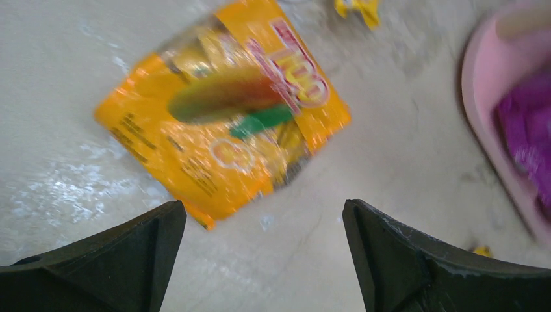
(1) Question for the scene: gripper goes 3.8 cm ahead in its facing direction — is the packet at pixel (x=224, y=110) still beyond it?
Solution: yes
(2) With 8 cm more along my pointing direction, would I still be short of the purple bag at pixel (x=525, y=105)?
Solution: yes
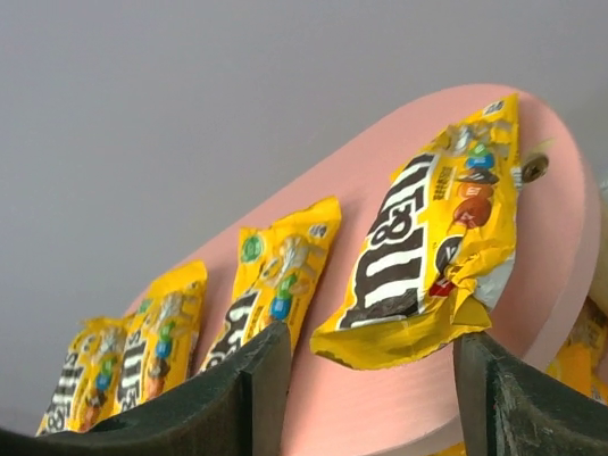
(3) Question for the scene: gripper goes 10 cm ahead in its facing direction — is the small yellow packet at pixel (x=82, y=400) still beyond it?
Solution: no
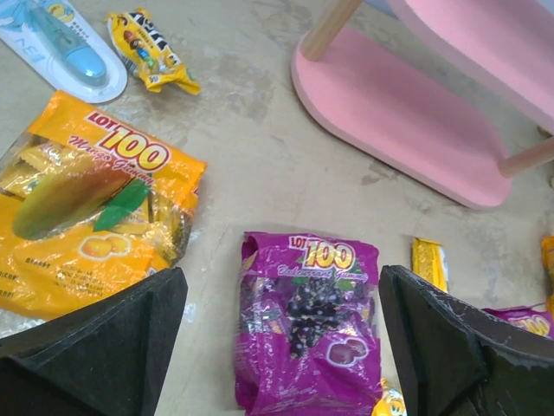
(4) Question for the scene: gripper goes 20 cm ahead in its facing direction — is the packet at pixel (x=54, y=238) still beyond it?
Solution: no
